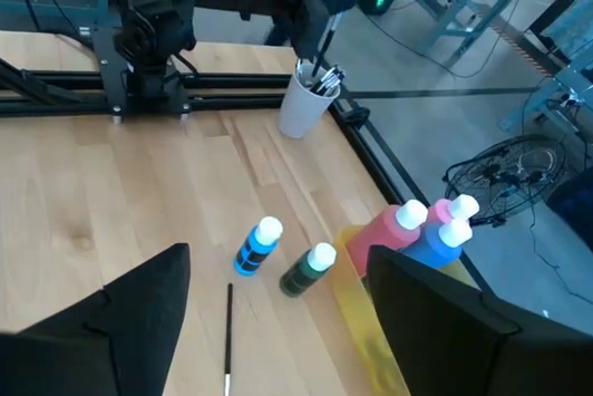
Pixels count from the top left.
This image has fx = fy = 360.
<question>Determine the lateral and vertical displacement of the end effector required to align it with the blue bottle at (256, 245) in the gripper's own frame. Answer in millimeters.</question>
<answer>The alignment correction needed for the blue bottle at (256, 245) in the gripper's own frame is 2 mm to the left and 140 mm down.</answer>
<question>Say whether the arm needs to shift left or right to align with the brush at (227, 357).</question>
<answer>I'd say left.</answer>
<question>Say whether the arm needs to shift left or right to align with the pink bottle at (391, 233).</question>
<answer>I'd say right.</answer>
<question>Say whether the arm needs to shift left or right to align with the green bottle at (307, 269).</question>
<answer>I'd say right.</answer>
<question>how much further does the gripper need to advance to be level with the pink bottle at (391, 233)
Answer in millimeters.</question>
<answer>Roughly 274 mm ahead of the tips.</answer>
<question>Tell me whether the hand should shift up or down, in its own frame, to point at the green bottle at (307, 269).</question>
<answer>Move the gripper down.</answer>
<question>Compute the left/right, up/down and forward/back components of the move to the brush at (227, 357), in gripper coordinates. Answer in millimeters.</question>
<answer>Using the gripper's own axes, the move from the fingertips to the brush at (227, 357) is 34 mm to the left, 251 mm down and 220 mm forward.</answer>
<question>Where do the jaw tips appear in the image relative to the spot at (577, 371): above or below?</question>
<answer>The jaw tips appear above the spot at (577, 371) in the image.</answer>
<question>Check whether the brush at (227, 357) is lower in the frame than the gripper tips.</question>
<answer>Yes.</answer>
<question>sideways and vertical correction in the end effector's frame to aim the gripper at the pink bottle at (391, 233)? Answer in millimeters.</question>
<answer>You'd move 150 mm to the right and 125 mm down.</answer>
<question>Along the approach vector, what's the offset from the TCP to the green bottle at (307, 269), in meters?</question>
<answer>Close to 0.269 m.</answer>
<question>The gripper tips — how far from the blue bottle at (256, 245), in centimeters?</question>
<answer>30.8 cm, roughly.</answer>
